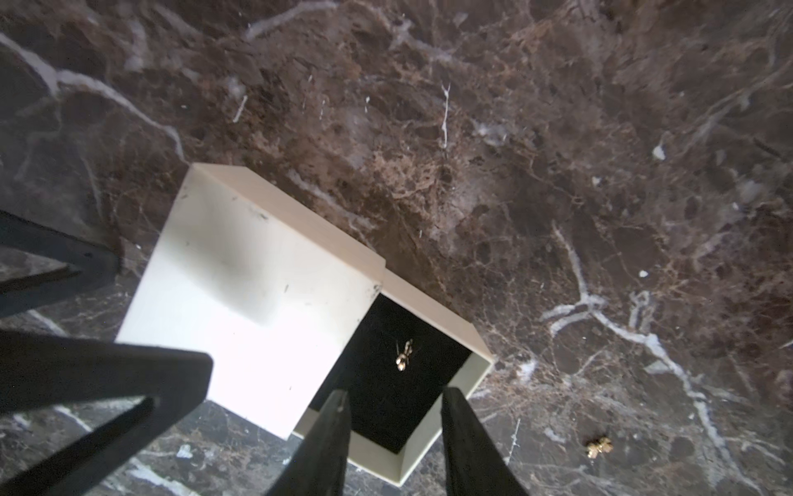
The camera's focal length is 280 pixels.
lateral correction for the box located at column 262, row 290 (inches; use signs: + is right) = -2.0
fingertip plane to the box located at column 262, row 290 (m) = 0.024
